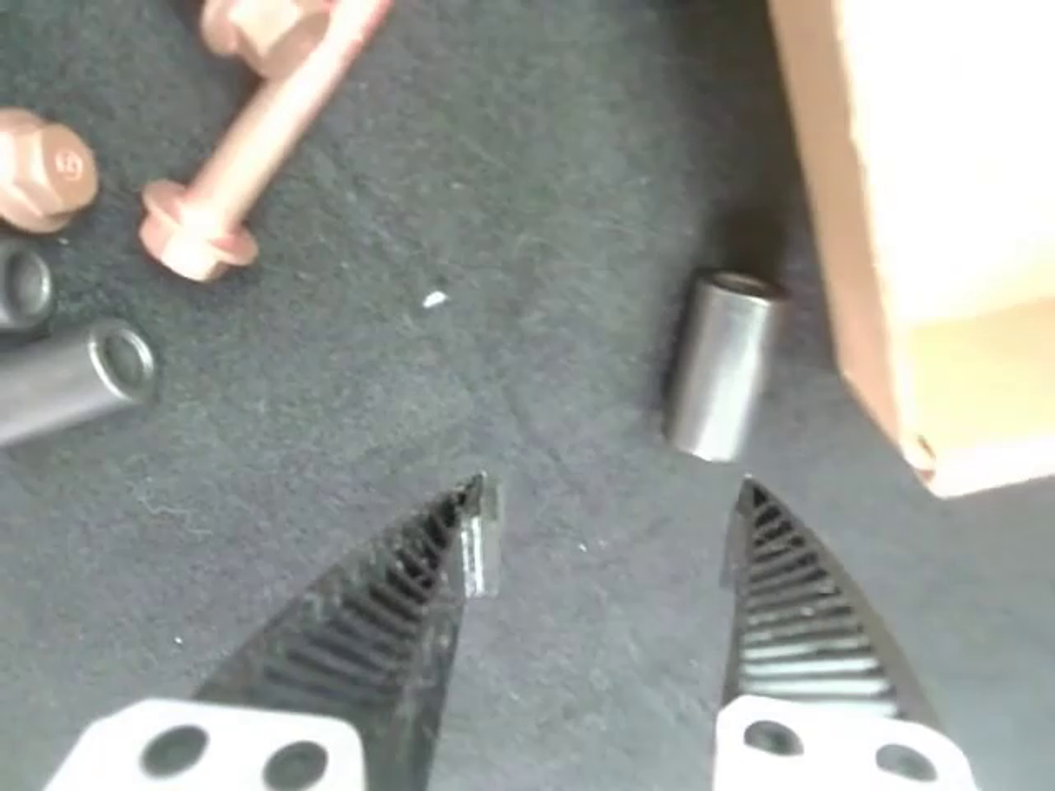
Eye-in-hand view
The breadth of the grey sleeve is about 20 millimetres.
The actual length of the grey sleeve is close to 41 millimetres.
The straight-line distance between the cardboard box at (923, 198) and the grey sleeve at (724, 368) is 51 millimetres.
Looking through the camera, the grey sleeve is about 161 millimetres away.
